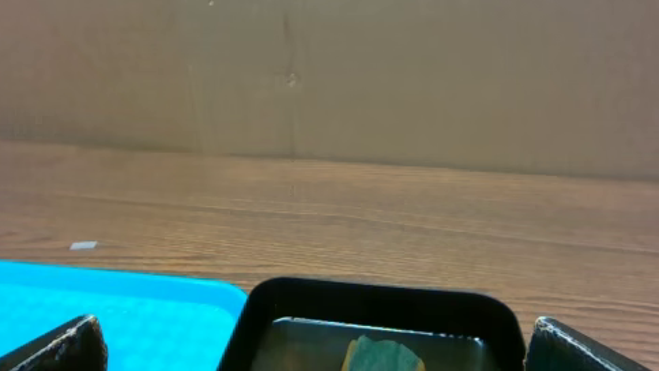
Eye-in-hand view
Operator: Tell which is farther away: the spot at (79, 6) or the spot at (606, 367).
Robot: The spot at (79, 6), it's more distant.
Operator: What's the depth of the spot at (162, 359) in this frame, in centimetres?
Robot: I'd estimate 32.1 cm.
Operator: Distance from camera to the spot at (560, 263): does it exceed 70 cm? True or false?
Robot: false
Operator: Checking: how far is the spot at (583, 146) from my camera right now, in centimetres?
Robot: Estimated at 59.3 cm.
